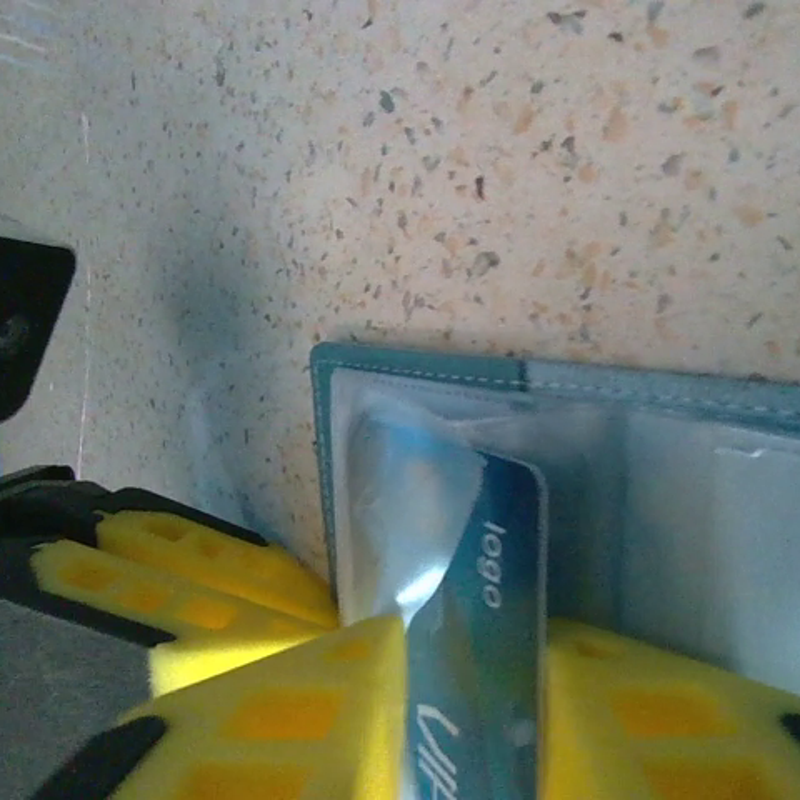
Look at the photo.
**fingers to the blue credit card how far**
0.2 cm

